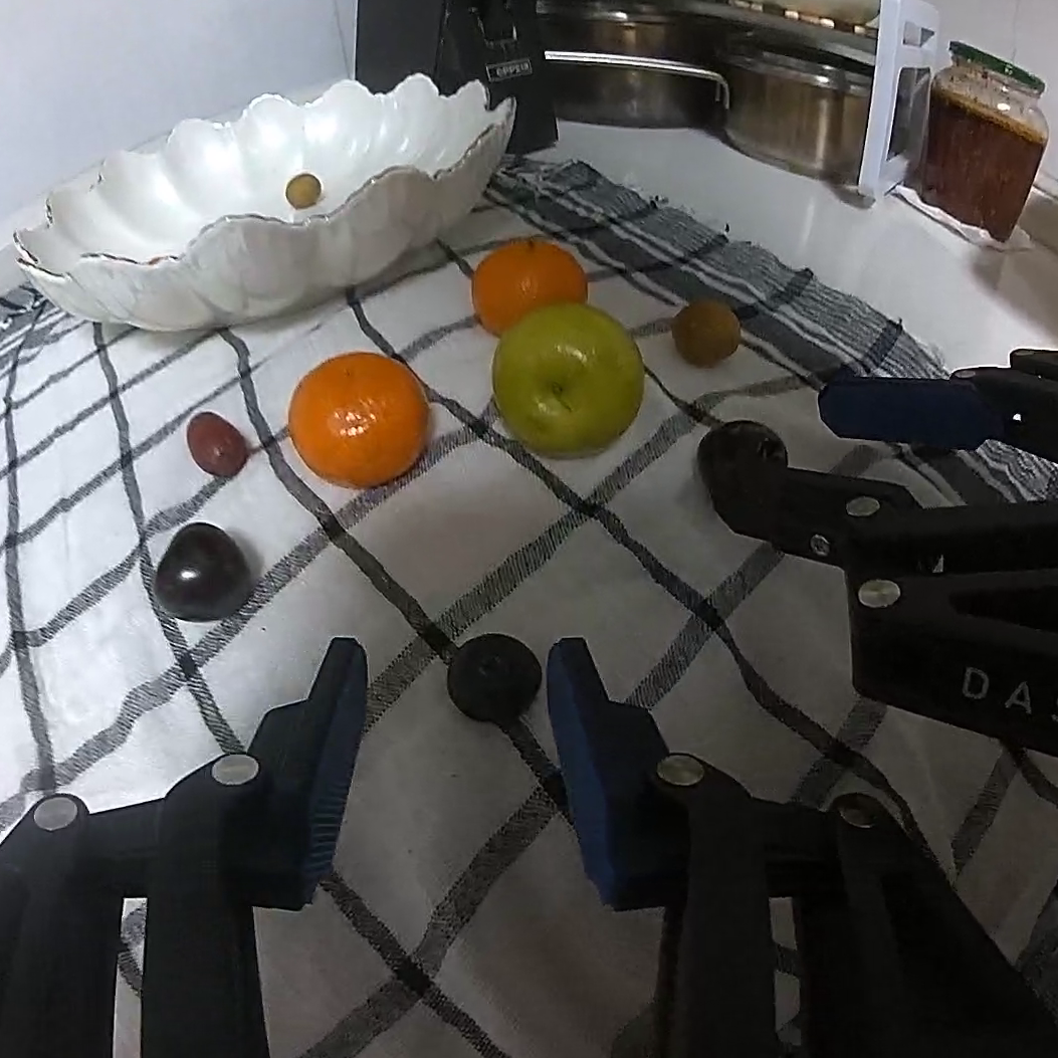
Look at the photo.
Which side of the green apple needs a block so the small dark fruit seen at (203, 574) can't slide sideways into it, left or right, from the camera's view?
left

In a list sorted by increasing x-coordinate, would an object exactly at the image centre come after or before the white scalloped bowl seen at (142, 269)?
after

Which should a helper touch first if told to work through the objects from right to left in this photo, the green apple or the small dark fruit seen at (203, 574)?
the green apple

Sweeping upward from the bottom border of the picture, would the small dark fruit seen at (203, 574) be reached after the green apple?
no

